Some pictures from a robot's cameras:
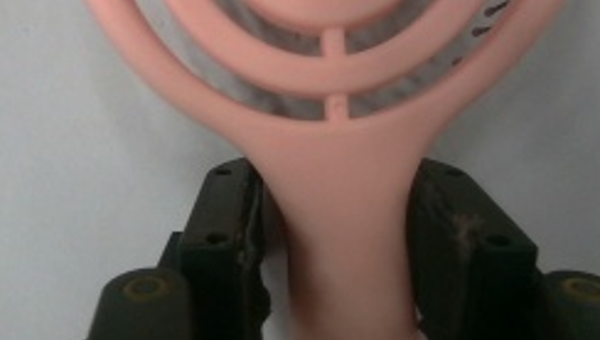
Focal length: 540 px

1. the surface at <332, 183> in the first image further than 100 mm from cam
No.
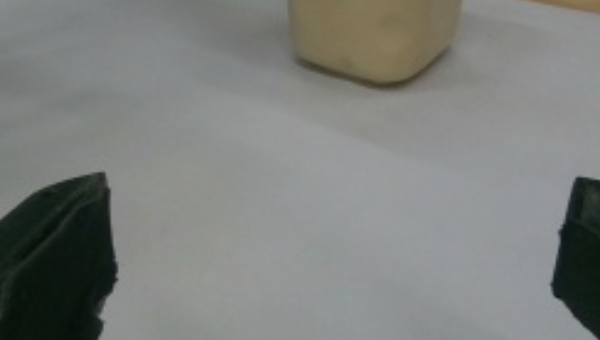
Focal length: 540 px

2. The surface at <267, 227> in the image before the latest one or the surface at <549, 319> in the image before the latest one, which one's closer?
surface at <549, 319> in the image before the latest one
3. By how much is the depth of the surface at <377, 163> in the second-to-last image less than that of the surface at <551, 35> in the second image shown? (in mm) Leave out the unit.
276
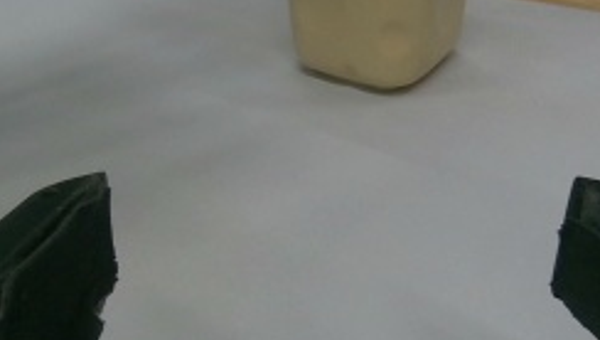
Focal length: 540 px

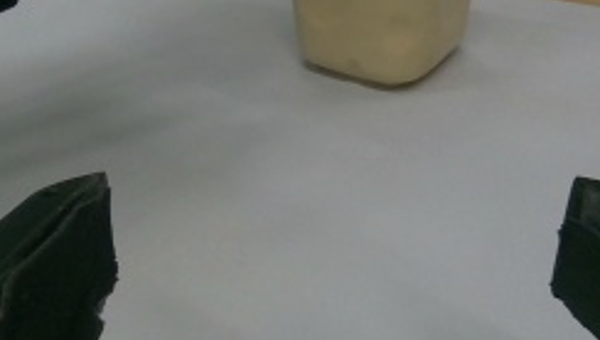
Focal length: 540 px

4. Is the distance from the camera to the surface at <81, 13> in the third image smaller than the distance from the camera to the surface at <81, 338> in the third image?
No.
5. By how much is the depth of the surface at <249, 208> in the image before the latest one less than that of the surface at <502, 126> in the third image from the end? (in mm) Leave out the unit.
39
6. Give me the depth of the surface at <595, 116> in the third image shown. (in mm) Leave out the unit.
270
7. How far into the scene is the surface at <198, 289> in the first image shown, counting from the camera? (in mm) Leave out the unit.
68
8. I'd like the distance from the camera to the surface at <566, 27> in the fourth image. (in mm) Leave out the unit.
348
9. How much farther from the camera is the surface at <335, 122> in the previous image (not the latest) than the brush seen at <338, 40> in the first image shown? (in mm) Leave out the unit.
212
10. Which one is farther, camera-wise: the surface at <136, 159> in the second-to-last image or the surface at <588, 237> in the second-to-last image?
surface at <136, 159> in the second-to-last image
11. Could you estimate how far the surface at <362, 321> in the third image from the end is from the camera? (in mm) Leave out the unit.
181
